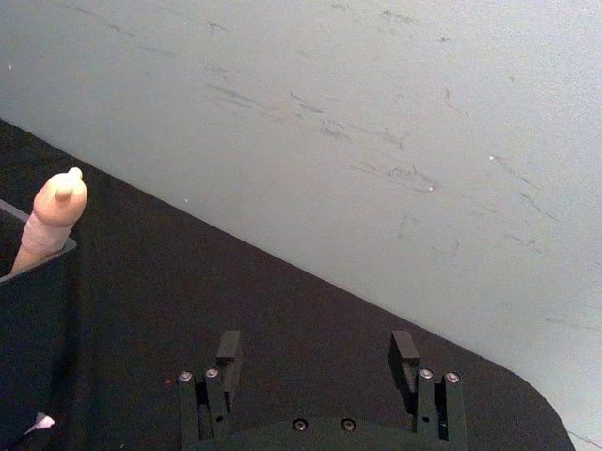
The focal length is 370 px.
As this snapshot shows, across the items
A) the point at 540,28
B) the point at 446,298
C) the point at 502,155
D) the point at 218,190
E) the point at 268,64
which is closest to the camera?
the point at 540,28

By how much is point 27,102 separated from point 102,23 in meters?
0.167

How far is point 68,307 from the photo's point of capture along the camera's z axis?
0.292 m

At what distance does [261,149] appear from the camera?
1.386ft

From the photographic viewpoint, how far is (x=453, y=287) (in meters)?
0.414

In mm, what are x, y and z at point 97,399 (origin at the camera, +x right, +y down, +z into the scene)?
(-133, 115, 243)

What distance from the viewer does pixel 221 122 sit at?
1.393 feet

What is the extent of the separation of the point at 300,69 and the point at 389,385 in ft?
1.050

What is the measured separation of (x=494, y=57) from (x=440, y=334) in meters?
0.301

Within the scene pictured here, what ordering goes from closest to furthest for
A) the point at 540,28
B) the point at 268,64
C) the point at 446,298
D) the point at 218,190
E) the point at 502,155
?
the point at 540,28 → the point at 502,155 → the point at 268,64 → the point at 446,298 → the point at 218,190

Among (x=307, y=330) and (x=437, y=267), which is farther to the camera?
(x=437, y=267)

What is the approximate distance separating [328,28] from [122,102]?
10.44 inches

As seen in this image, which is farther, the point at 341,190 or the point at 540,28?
the point at 341,190

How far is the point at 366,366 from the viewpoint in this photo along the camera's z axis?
0.345 meters

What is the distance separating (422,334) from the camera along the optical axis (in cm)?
41.2

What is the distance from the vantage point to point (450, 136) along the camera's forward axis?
0.362m

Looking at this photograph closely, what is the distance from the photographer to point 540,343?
0.408 metres

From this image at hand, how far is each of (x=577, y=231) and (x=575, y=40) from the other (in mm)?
174

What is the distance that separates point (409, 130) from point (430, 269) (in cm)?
15.5

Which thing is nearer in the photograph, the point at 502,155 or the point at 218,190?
the point at 502,155

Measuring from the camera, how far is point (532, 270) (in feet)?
1.259

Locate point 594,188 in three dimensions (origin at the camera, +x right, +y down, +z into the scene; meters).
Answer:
(0.276, -0.035, 0.342)

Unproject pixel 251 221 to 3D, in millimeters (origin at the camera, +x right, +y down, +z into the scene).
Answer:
(-58, -6, 457)
